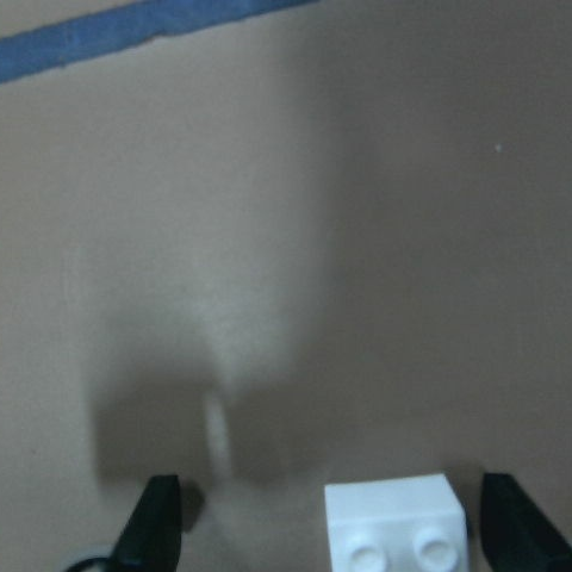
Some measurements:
If you want to line up with the block at (398, 524), is it a left or a right move?
A) left
B) right
B)
